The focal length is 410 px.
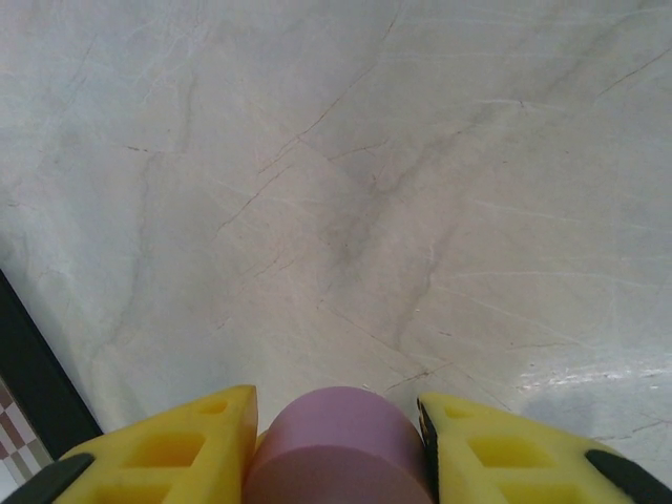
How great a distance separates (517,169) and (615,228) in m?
0.035

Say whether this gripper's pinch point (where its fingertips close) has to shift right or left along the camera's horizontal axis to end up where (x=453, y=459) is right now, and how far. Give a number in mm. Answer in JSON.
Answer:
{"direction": "right", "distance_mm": 17}

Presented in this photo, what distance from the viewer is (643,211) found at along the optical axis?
0.123m

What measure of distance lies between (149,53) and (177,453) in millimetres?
204

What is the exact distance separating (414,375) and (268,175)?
0.114m

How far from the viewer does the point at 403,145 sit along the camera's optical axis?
15.5cm

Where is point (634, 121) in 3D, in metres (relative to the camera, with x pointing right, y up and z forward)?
(0.087, 0.038, 0.118)

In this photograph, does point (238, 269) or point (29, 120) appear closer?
point (238, 269)

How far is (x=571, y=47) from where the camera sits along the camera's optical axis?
0.120 meters

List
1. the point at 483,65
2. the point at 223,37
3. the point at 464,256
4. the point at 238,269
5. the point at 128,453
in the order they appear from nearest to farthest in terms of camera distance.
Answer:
the point at 128,453 → the point at 483,65 → the point at 464,256 → the point at 223,37 → the point at 238,269

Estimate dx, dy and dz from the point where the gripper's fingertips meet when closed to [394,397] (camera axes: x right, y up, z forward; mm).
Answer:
(29, -34, 104)

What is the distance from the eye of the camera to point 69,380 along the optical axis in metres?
0.401

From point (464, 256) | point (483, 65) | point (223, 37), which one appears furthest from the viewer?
point (223, 37)

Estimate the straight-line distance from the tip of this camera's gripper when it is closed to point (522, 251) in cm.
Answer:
9.1

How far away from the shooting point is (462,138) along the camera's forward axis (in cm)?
14.3

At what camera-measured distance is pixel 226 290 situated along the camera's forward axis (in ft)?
0.770

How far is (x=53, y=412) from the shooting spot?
0.382m

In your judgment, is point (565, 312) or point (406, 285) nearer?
point (565, 312)

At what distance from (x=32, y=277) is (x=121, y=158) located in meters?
0.206

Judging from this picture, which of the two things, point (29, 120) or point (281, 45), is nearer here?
point (281, 45)

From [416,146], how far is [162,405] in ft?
0.924

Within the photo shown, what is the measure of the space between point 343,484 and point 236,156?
0.526 ft

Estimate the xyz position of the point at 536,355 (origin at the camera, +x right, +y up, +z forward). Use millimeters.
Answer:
(77, -38, 154)

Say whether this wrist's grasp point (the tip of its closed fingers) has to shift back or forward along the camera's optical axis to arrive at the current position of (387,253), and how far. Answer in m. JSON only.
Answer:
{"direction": "forward", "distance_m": 0.080}

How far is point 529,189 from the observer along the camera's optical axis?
0.137 metres

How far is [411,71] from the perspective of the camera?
145mm

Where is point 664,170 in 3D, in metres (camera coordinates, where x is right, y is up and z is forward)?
(0.096, 0.024, 0.118)
